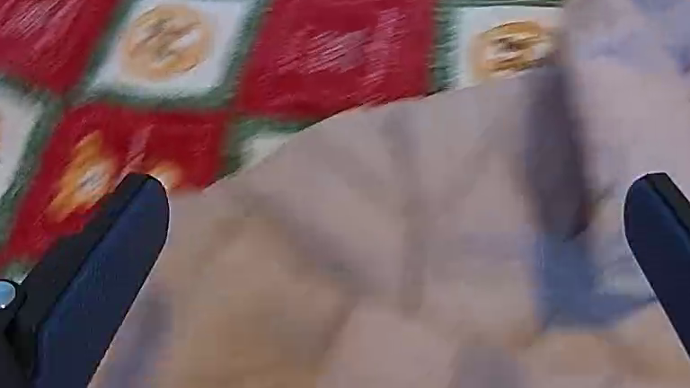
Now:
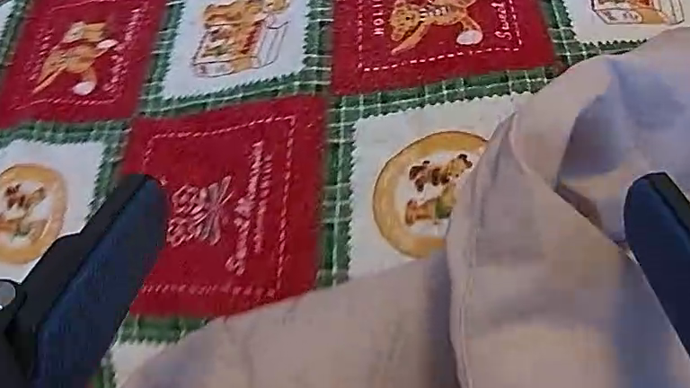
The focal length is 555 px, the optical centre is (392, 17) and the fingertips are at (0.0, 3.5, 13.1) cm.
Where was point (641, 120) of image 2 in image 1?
[645, 6]
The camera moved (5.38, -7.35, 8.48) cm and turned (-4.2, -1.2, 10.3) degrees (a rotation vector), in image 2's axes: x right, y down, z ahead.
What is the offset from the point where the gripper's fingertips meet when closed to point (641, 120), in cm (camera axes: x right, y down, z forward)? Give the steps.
Same point in image 1: (645, 6)
Lens distortion: too large to triangulate
Depth by eye ≈ 13.8 cm
Right of the camera ≈ 6.8 cm
Down from the camera ≈ 2.8 cm
From the fingertips = (right, down, depth) - fingertips = (6.8, 2.8, 13.8) - (0.0, 3.5, 13.1) = (6.8, -0.7, 0.7) cm
Between the fingers? no
